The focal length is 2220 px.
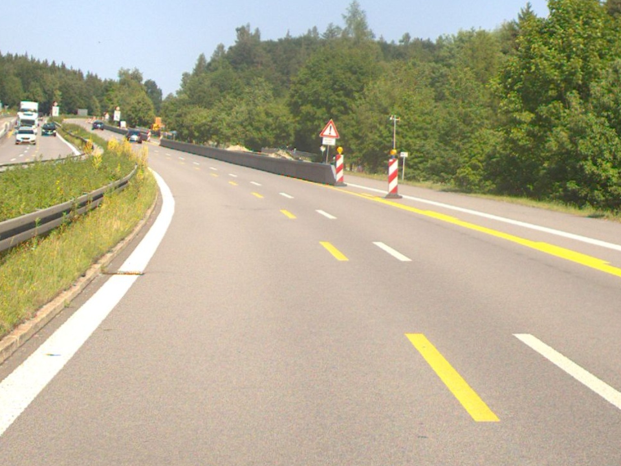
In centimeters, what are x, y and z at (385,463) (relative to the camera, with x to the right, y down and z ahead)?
(36, 110, 1071)

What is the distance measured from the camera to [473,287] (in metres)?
23.5

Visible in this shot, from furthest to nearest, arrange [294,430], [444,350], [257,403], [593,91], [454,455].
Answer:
[593,91], [444,350], [257,403], [294,430], [454,455]

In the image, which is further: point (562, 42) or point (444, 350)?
point (562, 42)

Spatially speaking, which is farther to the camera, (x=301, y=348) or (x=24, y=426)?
(x=301, y=348)

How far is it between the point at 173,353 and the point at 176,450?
5.05m

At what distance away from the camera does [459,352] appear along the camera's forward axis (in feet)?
53.3

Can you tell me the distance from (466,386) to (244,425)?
236 cm

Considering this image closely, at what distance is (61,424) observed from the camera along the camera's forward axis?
12074mm

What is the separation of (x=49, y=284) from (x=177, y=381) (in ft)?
18.9

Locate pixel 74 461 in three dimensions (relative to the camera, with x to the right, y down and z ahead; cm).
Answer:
(-113, 108, 1063)

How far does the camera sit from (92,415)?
1248cm

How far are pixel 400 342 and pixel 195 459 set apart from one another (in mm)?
6487

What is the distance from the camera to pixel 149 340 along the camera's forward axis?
17.2 m

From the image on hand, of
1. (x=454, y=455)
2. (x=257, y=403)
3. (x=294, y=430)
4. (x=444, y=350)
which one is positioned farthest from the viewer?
(x=444, y=350)

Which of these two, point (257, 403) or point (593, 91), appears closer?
point (257, 403)

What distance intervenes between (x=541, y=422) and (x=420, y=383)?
2.05 m

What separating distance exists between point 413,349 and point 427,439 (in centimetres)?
504

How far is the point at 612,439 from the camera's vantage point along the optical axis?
11554 millimetres

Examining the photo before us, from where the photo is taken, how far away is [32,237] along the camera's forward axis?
2388cm

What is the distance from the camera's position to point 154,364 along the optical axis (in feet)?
50.3

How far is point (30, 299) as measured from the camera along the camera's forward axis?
1816 centimetres

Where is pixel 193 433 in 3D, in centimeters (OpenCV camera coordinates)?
(-62, 105, 1169)
